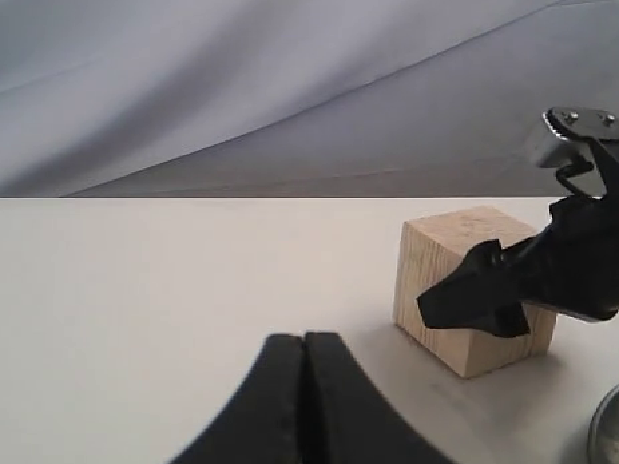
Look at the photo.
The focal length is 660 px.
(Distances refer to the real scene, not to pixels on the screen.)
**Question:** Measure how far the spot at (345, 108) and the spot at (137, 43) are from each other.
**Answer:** approximately 30 cm

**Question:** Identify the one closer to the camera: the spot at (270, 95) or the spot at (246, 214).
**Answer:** the spot at (246, 214)

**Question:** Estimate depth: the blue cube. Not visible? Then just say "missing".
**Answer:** missing

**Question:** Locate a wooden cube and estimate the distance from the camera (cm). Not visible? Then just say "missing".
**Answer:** (459, 227), 44 cm

